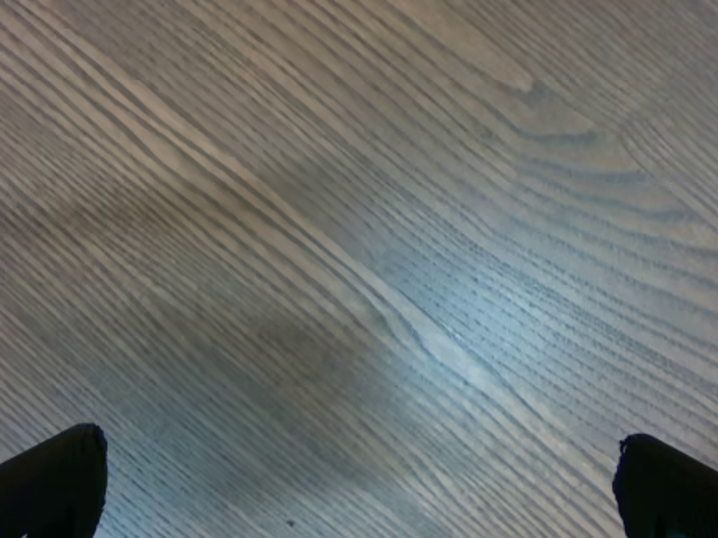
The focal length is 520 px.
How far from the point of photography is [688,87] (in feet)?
0.836

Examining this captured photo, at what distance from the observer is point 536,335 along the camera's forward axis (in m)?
0.243

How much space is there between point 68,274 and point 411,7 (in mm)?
199

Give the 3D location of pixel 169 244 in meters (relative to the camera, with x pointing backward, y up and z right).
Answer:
(-0.232, 0.011, -0.084)

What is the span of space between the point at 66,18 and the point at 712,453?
36.4 centimetres

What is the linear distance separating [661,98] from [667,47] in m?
0.027

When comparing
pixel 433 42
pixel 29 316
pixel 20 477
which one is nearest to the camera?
pixel 20 477

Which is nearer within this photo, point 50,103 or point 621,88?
point 50,103

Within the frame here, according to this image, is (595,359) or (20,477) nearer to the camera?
(20,477)

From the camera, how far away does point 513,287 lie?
24.3cm

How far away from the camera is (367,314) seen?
0.778 feet

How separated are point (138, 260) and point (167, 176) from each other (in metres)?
0.039

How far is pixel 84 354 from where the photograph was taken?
22.7cm

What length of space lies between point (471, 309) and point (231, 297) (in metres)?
0.110

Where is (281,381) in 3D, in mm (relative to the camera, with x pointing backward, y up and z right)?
(-233, -50, -35)

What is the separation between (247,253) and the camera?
0.769 ft

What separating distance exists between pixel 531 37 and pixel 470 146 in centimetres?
6.3

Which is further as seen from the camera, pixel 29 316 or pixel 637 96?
pixel 637 96

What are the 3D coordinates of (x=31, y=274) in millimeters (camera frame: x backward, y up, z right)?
(-227, -2, -143)

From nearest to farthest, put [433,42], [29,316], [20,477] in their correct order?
1. [20,477]
2. [29,316]
3. [433,42]

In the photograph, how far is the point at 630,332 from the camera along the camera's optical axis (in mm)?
246

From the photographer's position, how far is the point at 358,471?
0.233 metres

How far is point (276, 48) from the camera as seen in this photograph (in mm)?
241
